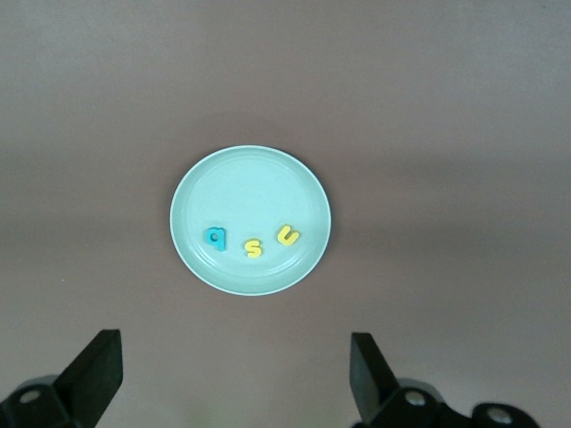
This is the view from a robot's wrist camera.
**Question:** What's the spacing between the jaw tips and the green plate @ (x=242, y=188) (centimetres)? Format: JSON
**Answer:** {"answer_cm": 33.6}

